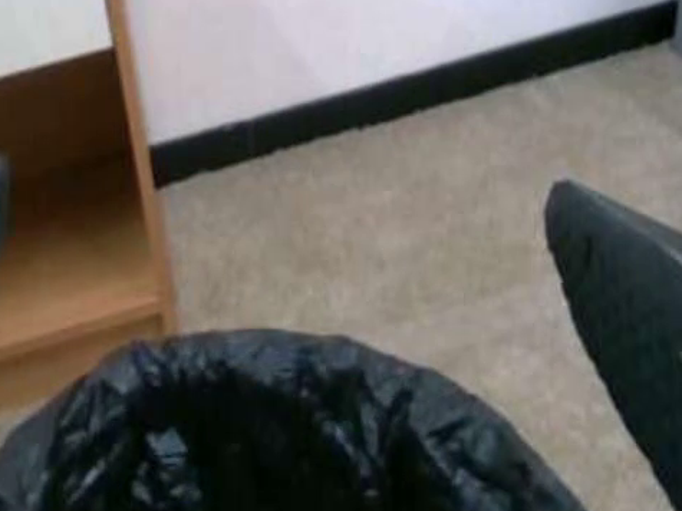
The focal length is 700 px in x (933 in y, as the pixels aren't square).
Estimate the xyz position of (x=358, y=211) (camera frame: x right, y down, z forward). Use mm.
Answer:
(19, -43, 908)

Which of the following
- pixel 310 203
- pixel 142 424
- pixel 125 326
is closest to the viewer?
pixel 142 424

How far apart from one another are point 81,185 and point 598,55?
2.629 feet

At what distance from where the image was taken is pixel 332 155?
1.010 meters

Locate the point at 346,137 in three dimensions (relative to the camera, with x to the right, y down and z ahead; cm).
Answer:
(0.5, -13.3, 104.6)

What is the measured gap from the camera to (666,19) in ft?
3.792

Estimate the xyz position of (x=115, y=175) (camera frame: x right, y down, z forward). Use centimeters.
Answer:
(-29.4, -7.8, 87.5)

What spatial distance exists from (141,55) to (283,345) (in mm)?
687

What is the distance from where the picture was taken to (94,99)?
89.3cm

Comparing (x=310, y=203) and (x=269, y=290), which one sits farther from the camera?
(x=310, y=203)

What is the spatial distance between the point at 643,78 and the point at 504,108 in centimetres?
20.6

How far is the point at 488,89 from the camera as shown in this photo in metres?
1.110

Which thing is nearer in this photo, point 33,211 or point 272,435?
point 272,435

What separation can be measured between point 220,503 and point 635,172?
0.738 metres

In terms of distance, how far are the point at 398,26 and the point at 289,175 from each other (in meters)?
0.232

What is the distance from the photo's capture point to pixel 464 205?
2.962ft

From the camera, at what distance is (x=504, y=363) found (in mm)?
713

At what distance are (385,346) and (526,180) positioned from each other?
30.8 centimetres

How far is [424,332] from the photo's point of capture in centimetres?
75.1

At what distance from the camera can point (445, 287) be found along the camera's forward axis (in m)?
0.796

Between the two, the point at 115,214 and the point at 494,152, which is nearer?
the point at 115,214

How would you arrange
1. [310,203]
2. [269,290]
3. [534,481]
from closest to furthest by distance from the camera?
[534,481], [269,290], [310,203]

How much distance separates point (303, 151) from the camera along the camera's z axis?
1029mm
